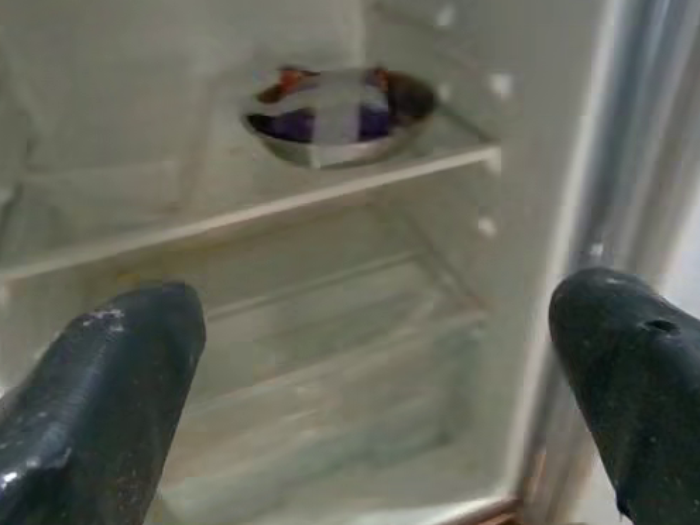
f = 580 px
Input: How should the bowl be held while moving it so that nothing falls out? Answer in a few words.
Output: Keep it level and upright
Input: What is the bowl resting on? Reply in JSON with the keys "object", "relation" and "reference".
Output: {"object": "bowl", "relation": "on", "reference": "fridge shelf"}
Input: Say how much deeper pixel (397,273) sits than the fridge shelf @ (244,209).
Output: Pixel (397,273) is 212 mm farther back.
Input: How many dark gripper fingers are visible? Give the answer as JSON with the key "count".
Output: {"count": 2}
